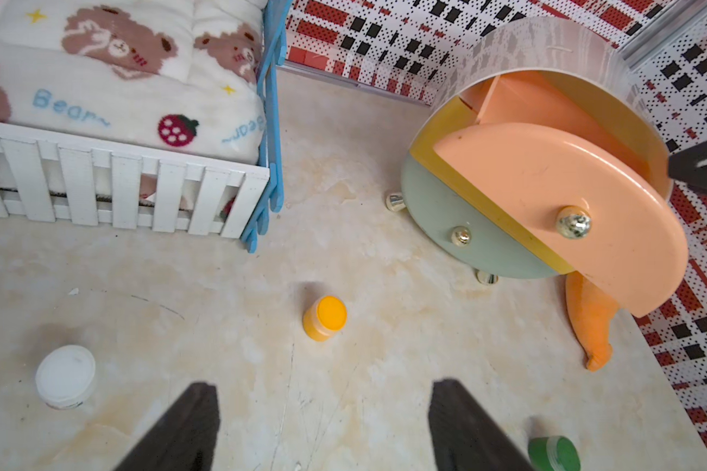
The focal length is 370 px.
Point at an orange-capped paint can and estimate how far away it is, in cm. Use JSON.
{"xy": [324, 318], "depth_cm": 33.6}
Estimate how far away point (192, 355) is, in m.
0.30
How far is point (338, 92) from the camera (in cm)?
58.1
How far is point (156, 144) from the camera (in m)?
0.30
